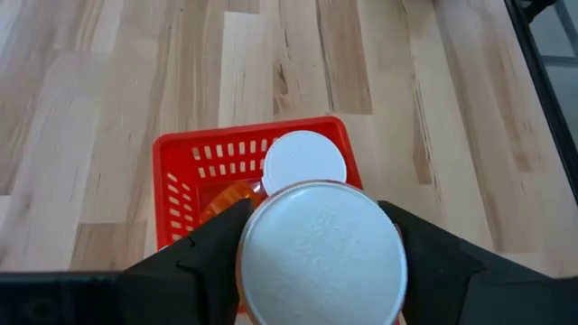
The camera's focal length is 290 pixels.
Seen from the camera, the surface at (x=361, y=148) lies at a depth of 25 cm.
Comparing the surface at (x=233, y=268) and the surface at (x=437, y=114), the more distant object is the surface at (x=437, y=114).
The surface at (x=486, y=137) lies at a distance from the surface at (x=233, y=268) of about 28 cm.
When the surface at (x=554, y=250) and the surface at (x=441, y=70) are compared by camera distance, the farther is the surface at (x=441, y=70).
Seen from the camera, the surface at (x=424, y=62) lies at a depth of 29 cm.
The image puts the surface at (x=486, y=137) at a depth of 27 cm.
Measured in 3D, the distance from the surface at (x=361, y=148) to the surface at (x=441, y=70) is 13 cm.
